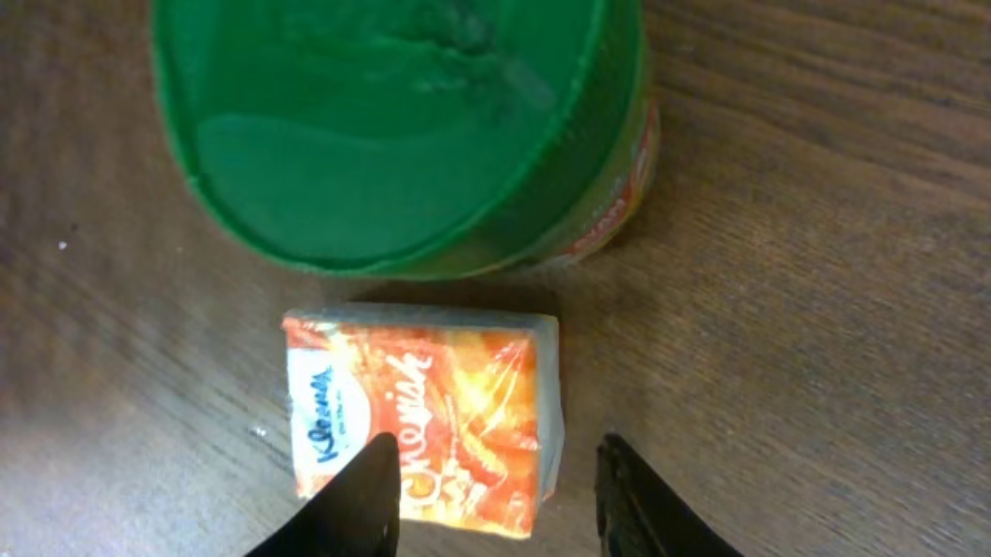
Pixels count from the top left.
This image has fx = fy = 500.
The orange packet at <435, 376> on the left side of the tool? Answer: yes
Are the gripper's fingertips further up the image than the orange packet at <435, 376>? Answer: no
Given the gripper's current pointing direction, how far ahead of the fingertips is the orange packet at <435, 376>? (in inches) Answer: 1.1 in
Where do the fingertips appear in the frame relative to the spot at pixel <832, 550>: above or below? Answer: above
